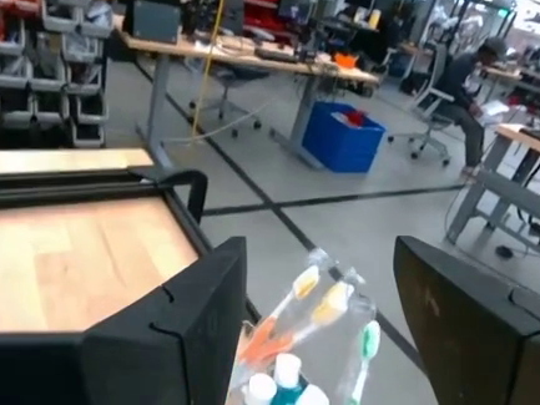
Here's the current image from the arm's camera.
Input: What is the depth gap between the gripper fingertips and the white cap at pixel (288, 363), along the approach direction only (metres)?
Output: Close to 0.185 m.
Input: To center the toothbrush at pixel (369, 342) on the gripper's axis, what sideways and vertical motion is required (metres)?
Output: It's 0.063 m to the right and 0.187 m down in the gripper's frame.
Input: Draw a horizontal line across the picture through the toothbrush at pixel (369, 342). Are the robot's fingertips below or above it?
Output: The robot's fingertips appear above the toothbrush at pixel (369, 342) in the picture.
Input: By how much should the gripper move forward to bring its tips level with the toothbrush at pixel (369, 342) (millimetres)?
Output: 172 mm.
